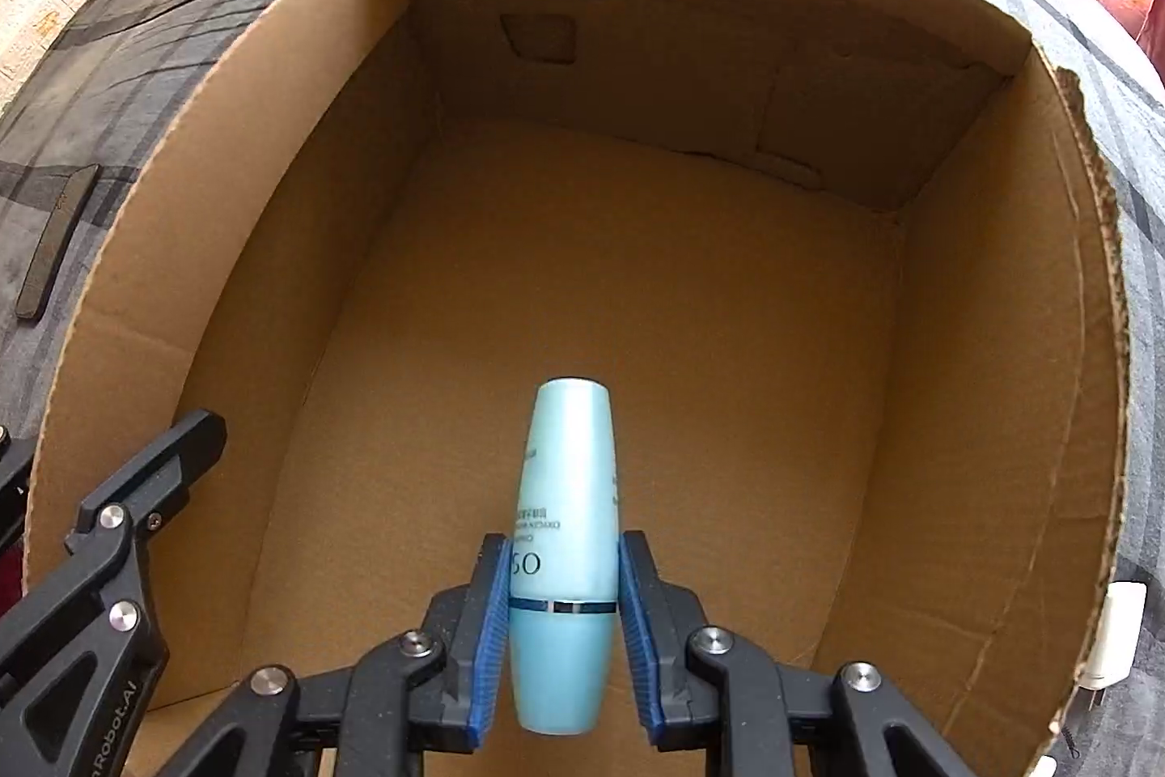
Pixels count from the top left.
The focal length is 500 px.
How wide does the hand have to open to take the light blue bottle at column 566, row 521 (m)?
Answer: Around 0.024 meters.
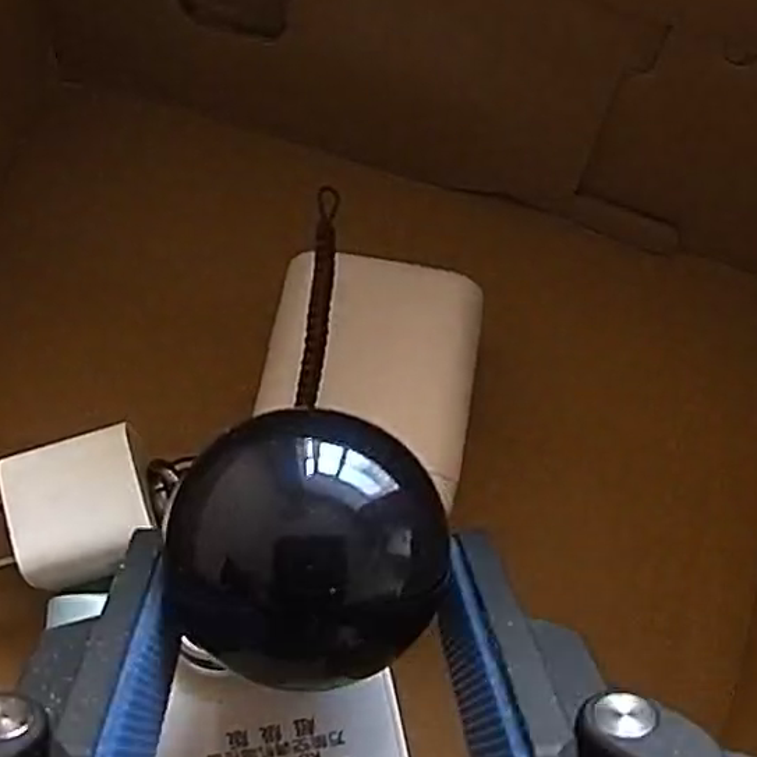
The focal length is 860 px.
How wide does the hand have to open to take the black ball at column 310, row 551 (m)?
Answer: Around 0.036 meters.
